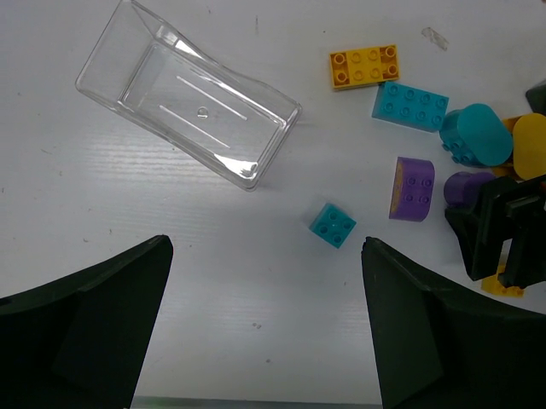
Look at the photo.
<question>Need to know: does aligning with the small teal brick near <404, 106> require a leftward move of the jaws? Write 1 for yes and 0 for no.</question>
<answer>0</answer>
<question>If I wanted my jaws lined up with the yellow lego near <361, 67>, how far would I slide sideways? Give it in cm.</question>
<answer>Best guess: 8.5 centimeters right.</answer>
<question>What is the depth gap between the gripper fingertips and the yellow lego near <361, 67>, along the approach direction only? Give it in cm.</question>
<answer>It's 21.2 centimeters.</answer>
